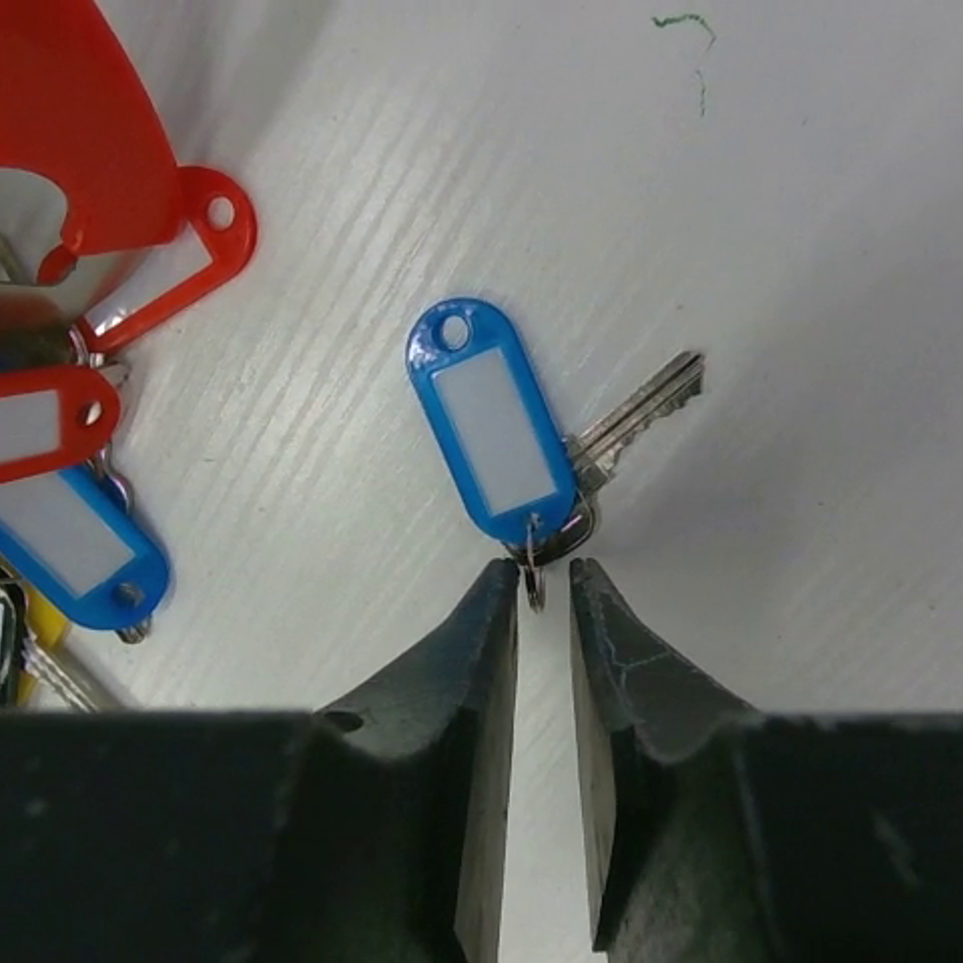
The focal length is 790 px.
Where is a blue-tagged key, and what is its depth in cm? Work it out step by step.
Pixel: (494, 426)
Edges: (441, 303), (543, 541)
Size in pixels = √((543 − 441)² + (541 − 303)²) = 259 px
Actual size ≈ 4.9 cm
Depth = focal length × actual size / size in pixels = 790 × 4.9 / 259 = 14.9 cm
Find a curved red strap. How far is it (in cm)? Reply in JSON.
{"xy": [39, 81], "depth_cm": 10.8}
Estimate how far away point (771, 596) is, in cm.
15.3
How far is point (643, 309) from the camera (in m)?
0.14
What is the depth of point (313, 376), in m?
0.15
